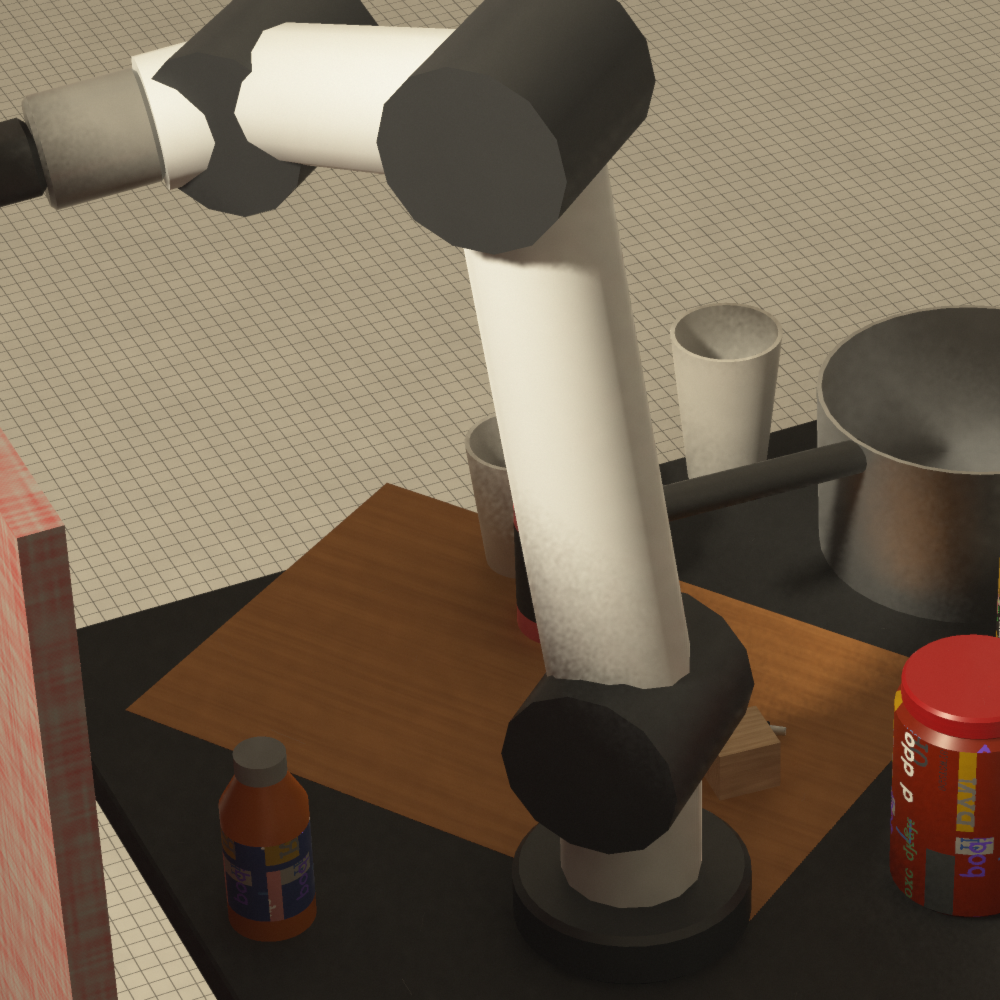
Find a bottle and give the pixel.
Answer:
(266, 845)

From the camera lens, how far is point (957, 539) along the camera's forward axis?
247.7 cm

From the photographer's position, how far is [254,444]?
14.536ft

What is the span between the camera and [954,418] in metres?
2.654

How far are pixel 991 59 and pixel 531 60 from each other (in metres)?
3.231

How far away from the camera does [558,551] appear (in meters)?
2.118

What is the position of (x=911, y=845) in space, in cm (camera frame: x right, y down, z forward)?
(23.4, 19.6, 226.2)

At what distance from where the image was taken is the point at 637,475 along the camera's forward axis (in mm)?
2104

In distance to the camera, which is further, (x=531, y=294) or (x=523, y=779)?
(x=523, y=779)

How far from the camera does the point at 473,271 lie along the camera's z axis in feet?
6.743

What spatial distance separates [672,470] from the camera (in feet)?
8.751

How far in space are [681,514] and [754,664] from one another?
0.137 meters

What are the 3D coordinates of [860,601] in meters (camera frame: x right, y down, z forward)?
(0.230, 0.065, 2.536)

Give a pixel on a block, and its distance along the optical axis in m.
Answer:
(747, 759), 2.363 m

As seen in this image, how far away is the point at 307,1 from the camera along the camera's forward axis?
2.297 meters

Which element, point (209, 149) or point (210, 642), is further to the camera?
point (210, 642)

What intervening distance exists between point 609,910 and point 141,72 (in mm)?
545

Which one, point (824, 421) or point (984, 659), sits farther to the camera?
point (824, 421)

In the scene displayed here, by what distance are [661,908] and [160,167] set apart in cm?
51.0
